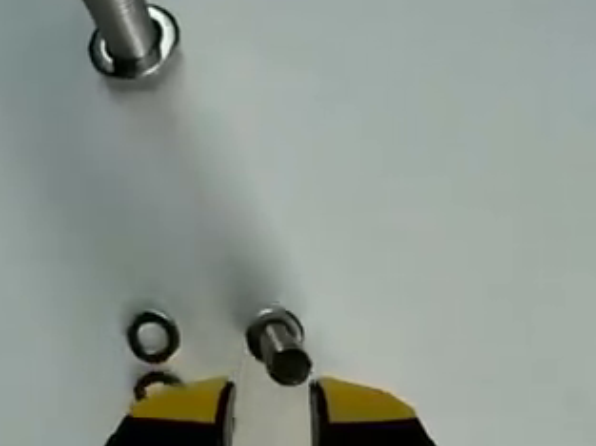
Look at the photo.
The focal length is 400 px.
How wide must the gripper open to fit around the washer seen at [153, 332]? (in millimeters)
20 millimetres

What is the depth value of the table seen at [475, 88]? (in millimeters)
167 millimetres

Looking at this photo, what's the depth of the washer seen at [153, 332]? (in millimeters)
141 millimetres

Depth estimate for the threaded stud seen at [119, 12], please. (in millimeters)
117 millimetres

